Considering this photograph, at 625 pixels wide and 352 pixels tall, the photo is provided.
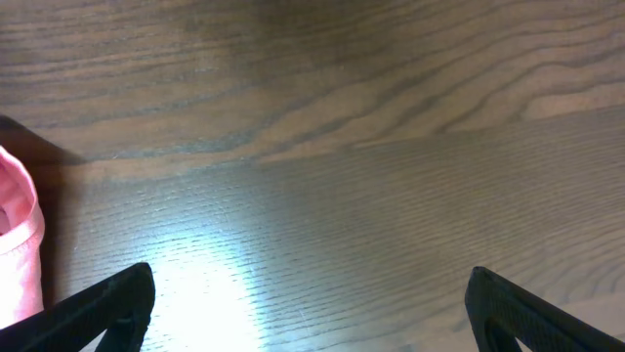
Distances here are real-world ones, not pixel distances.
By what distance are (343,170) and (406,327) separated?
0.495 feet

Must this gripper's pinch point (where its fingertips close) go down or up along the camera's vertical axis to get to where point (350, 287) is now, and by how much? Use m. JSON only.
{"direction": "down", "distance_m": 0.058}

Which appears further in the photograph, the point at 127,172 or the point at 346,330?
the point at 346,330

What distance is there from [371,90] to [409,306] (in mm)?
184

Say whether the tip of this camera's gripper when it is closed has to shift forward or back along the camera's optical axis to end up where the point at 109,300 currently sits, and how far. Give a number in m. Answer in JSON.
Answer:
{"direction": "back", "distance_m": 0.020}

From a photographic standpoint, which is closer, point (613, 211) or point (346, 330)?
point (346, 330)

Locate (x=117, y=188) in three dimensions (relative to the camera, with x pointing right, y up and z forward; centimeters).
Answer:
(-13.5, -1.0, 22.2)

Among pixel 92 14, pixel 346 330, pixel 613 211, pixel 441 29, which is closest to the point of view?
pixel 92 14

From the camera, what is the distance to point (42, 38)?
20.2cm

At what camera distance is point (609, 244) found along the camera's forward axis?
295 millimetres

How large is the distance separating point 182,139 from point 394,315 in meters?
0.22

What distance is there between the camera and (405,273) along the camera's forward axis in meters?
0.27

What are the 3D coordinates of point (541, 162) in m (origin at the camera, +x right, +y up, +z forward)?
(0.200, 0.010, 0.271)

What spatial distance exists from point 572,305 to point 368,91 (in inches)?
11.22

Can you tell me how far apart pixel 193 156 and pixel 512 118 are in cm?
25.5

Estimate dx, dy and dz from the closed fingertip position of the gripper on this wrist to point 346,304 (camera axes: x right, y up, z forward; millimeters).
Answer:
(30, -73, 167)

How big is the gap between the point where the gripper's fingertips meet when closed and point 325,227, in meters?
0.16

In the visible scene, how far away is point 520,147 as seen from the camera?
266mm

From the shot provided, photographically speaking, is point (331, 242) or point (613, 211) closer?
point (331, 242)

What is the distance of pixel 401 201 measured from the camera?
0.26m

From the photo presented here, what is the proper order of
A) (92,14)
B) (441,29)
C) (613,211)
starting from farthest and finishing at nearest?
(613,211) → (441,29) → (92,14)

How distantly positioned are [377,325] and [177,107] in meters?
0.24

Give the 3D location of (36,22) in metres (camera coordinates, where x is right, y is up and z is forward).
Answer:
(-0.174, 0.097, 0.200)

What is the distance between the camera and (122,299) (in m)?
0.08

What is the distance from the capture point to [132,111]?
0.22 metres

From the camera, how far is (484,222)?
271 mm

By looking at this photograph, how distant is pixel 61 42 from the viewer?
0.668 ft
